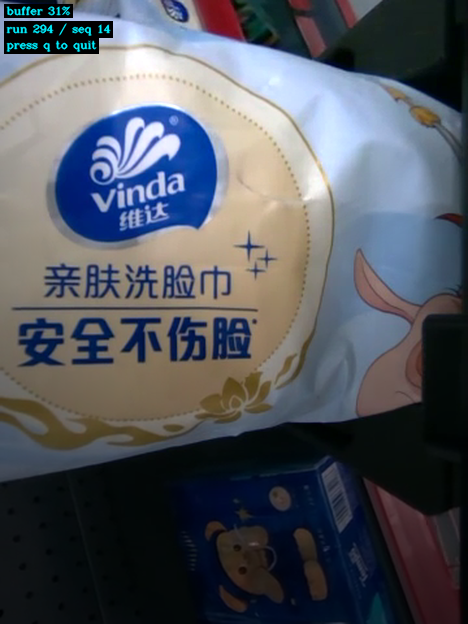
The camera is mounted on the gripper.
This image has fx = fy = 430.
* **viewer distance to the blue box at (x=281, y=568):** 30.9 cm
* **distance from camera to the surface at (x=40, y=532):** 43.7 cm
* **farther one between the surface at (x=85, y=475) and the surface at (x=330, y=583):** the surface at (x=85, y=475)
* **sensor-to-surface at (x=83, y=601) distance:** 45.0 cm
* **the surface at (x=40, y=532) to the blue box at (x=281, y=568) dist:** 26.4 cm
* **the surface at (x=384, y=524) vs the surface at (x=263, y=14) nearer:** the surface at (x=384, y=524)
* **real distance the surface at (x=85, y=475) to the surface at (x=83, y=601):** 12.1 cm
